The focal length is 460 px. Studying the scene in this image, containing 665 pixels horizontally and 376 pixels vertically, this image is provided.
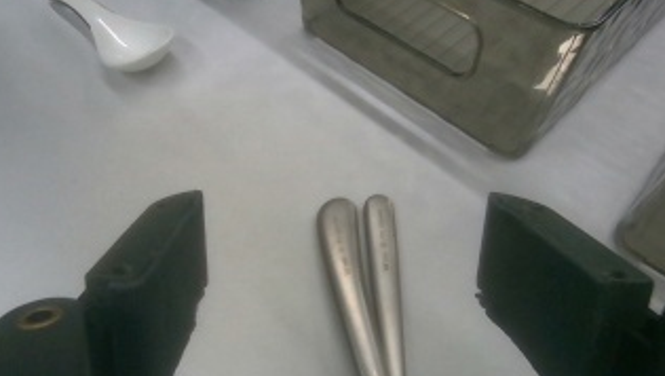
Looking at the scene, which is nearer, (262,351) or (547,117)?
(262,351)

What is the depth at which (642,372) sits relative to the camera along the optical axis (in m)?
0.070

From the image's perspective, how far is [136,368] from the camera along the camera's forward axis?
67mm

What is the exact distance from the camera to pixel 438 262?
7.67 inches

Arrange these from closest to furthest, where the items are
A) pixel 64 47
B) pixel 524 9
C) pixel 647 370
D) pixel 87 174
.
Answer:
pixel 647 370, pixel 524 9, pixel 87 174, pixel 64 47

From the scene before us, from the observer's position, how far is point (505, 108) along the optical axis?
20.2 cm

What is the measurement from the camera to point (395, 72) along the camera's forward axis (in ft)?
0.787

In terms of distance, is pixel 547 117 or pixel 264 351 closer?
pixel 264 351

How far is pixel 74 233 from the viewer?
0.202 metres

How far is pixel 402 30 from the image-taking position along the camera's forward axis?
27.2 cm

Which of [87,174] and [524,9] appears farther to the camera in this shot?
[87,174]

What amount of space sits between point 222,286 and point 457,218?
10.6 centimetres

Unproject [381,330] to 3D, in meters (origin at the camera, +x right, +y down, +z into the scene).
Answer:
(0.018, 0.054, 0.175)

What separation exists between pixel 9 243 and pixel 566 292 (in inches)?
8.74

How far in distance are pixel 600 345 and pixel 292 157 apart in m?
0.169

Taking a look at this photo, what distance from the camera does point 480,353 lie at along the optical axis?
175 millimetres

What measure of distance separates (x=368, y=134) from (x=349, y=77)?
4.2cm

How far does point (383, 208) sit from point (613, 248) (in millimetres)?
96

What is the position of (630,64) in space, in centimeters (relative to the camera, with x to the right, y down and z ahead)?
(16.1, -6.7, 26.0)

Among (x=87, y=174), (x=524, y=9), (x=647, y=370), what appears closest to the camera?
(x=647, y=370)

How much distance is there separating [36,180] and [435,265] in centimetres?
19.5

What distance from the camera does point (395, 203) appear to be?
211 millimetres

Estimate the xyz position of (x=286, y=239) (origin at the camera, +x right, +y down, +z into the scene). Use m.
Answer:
(-0.021, 0.023, 0.201)
